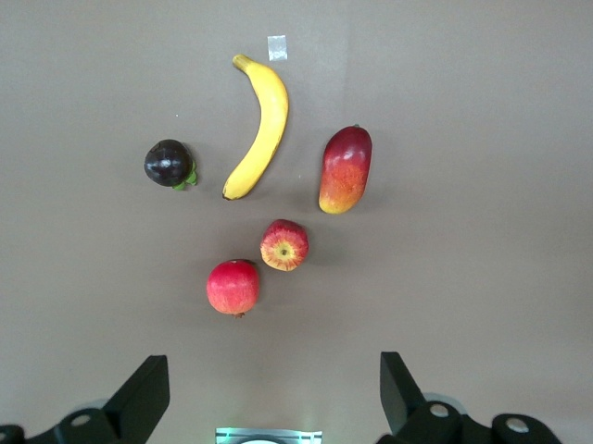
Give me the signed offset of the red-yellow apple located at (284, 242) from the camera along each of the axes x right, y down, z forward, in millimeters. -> -19, 22, 482
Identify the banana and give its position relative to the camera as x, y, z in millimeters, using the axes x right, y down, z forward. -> -38, -175, 452
